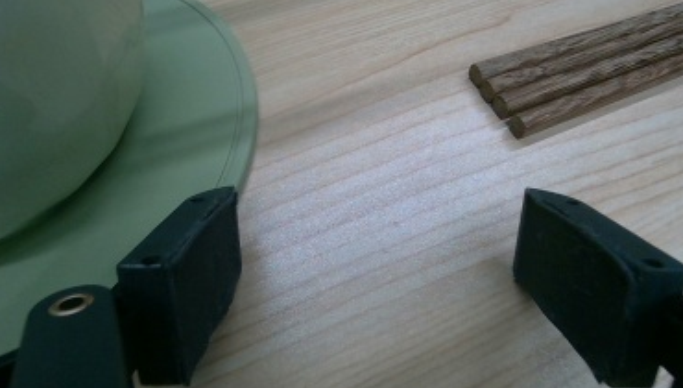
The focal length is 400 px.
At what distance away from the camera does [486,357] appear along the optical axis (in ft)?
0.31

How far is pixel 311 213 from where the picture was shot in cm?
11.1

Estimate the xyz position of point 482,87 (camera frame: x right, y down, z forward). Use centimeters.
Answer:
(4.6, -3.5, 13.0)

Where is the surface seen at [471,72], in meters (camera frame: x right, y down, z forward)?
(0.044, -0.040, 0.133)

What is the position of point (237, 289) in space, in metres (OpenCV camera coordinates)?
(-0.026, 0.024, 0.100)

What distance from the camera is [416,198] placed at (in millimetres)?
113

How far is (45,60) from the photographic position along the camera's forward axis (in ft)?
0.22

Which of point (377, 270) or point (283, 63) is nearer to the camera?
point (377, 270)

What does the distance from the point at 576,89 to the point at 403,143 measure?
0.195 feet

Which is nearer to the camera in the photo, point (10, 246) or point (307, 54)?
point (10, 246)

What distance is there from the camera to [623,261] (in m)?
0.06

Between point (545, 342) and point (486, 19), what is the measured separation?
4.55 inches

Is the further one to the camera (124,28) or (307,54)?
(307,54)

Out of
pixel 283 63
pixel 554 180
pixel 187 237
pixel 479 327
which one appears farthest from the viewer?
pixel 283 63

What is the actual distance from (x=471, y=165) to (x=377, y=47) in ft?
0.18

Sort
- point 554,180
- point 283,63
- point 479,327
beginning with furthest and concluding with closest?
point 283,63 > point 554,180 > point 479,327

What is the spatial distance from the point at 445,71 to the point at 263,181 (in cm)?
7.4

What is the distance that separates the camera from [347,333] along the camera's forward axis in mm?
96

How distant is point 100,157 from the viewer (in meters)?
0.10

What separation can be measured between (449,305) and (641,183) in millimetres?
70

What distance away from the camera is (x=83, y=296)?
0.06 m

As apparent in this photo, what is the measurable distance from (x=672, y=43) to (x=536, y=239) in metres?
0.11

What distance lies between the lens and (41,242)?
0.330 feet
